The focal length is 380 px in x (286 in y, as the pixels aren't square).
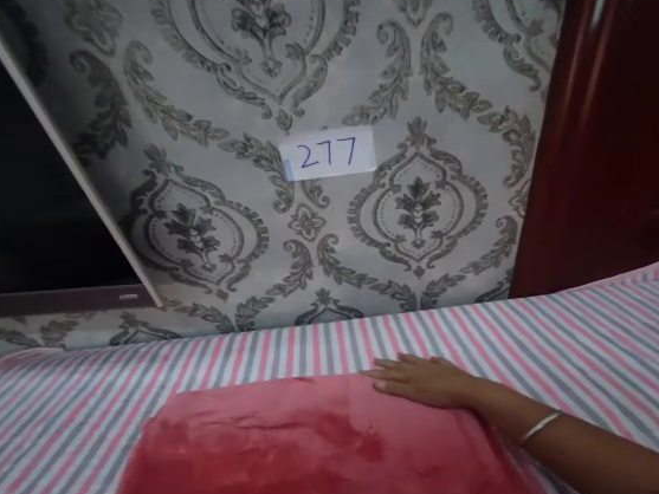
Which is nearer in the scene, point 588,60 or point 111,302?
point 588,60

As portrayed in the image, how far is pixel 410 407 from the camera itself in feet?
1.219

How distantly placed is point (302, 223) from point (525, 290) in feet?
1.426

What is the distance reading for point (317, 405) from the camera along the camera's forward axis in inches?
15.05

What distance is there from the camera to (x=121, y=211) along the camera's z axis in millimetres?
599

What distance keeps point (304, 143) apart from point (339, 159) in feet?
0.177

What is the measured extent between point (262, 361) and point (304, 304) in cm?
17.1

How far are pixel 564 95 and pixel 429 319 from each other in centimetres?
43.7

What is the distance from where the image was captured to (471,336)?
22.24 inches

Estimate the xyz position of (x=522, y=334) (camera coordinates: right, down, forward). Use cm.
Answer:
(30.0, 17.6, 55.2)

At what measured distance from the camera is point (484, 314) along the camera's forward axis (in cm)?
62.6

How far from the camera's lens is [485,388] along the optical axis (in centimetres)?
35.6

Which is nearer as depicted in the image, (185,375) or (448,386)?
(448,386)

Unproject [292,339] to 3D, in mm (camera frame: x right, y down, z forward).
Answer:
(-62, 204, 622)

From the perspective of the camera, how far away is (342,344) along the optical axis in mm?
588

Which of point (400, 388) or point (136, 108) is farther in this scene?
point (136, 108)

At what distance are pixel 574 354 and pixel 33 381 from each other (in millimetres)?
834

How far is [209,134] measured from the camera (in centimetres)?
56.1

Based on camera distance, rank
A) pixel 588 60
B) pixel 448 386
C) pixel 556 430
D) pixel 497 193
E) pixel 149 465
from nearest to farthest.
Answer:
pixel 556 430, pixel 149 465, pixel 448 386, pixel 588 60, pixel 497 193

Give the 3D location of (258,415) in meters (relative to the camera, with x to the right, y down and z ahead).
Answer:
(-0.077, 0.236, 0.371)

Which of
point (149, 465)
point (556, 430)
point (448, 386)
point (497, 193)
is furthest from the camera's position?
point (497, 193)

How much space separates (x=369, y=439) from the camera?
324mm

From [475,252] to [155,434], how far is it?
590 mm
